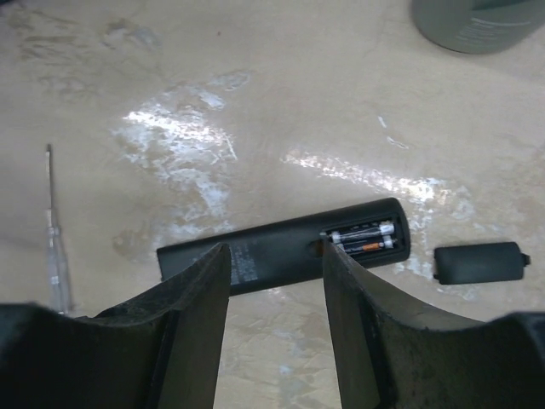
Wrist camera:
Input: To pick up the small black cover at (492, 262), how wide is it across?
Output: approx. 1.0 inches
